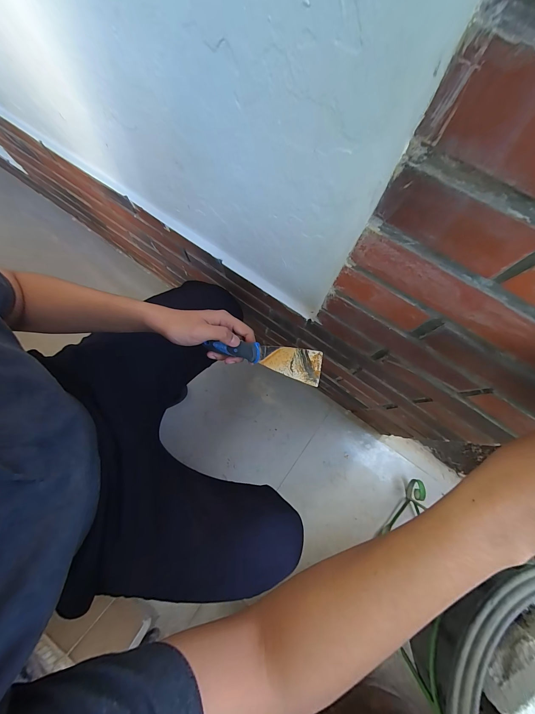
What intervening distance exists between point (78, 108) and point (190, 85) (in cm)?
31.0

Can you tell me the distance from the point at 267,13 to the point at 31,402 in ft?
1.27

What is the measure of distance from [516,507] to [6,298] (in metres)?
0.57

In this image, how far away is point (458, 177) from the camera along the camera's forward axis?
17.6 cm

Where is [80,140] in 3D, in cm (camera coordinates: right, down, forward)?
(-36.2, -41.9, 51.4)

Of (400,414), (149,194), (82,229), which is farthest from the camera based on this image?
(82,229)

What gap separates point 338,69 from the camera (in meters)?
0.18

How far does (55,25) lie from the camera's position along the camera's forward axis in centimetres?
31.4

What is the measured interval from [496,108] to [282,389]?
77.4 centimetres

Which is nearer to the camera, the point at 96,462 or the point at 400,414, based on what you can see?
the point at 96,462

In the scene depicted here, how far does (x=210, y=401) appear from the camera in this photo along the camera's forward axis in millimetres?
878

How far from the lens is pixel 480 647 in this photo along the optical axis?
31.7 cm

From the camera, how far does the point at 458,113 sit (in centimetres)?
14.7

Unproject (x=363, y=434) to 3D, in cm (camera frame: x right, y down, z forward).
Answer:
(30.6, 24.9, 84.9)

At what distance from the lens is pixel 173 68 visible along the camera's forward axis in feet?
0.86

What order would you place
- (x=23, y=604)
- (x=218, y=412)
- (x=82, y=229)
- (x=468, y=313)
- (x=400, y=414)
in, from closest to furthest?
1. (x=23, y=604)
2. (x=468, y=313)
3. (x=400, y=414)
4. (x=218, y=412)
5. (x=82, y=229)

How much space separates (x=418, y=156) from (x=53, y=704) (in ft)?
1.48

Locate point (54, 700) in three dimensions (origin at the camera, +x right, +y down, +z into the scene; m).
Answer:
(-0.150, 0.241, 0.187)

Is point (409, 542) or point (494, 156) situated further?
point (409, 542)

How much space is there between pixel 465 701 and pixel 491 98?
1.848 feet

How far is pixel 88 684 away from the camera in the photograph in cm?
19.6

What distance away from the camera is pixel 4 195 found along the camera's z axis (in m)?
1.13

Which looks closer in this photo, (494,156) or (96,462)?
(494,156)
